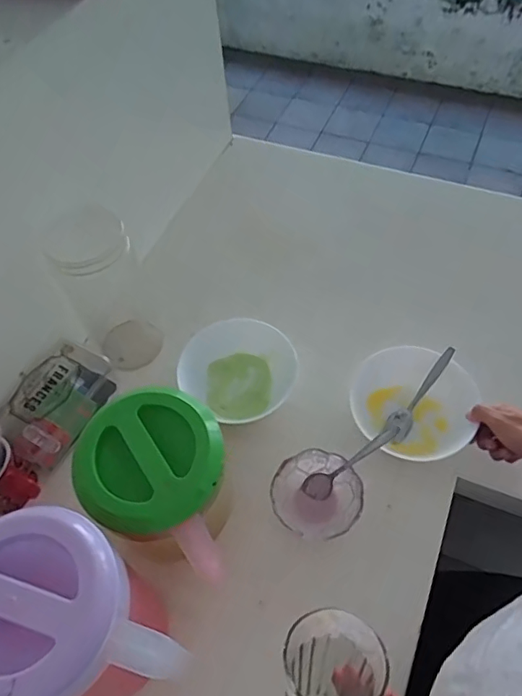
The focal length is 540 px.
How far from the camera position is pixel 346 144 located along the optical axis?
2.105m

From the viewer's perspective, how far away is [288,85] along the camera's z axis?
2.190 m

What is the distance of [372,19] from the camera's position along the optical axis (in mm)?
2168

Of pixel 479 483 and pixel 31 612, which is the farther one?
pixel 479 483

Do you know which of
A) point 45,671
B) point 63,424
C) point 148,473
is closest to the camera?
point 45,671

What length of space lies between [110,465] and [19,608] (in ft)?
0.485

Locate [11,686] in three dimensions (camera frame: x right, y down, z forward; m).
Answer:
(-0.151, 0.205, 0.326)

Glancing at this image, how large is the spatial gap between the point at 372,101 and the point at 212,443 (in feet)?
6.174

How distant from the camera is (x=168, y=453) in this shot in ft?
1.609

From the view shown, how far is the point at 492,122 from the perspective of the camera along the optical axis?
6.541ft

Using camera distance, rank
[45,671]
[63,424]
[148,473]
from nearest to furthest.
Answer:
[45,671] < [148,473] < [63,424]

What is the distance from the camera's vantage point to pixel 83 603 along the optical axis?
0.358 metres

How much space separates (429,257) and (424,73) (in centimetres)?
179.8

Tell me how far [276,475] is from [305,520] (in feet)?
0.187

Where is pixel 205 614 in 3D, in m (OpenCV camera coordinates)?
(-0.053, 0.253, 0.511)

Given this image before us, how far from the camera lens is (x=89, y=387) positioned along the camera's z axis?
0.687 m

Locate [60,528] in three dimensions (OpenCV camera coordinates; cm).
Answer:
(-14.1, 12.7, 37.9)

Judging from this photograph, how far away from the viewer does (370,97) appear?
201.4cm

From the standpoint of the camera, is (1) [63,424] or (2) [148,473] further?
(1) [63,424]

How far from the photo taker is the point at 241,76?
2.296m

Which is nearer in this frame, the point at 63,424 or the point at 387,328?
the point at 63,424

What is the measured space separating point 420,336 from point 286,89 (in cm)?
163.9

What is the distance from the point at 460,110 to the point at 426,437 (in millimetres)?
1826
